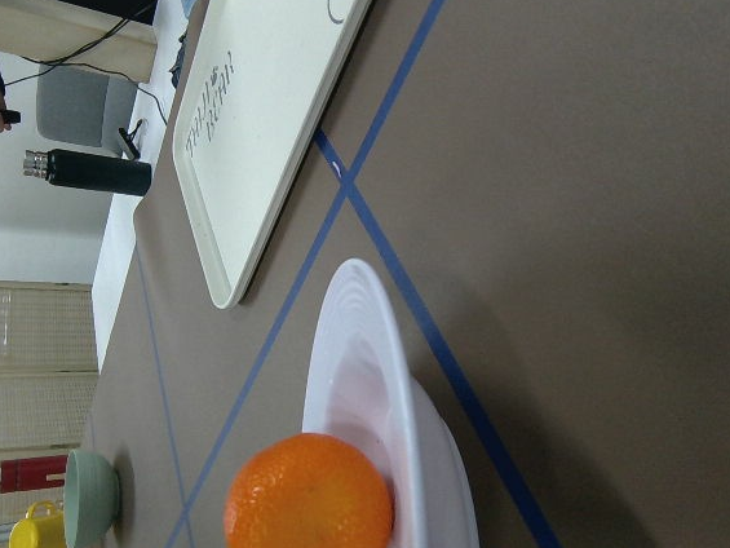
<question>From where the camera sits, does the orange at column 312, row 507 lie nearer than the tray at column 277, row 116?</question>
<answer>Yes</answer>
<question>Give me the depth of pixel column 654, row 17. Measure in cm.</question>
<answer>Roughly 19.9 cm.</answer>
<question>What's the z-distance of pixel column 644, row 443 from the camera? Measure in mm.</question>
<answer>About 193 mm from the camera.</answer>
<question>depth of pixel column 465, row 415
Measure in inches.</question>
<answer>10.2 in from the camera.</answer>
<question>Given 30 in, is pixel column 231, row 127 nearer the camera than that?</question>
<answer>Yes</answer>
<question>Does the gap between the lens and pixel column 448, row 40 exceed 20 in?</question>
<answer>No</answer>
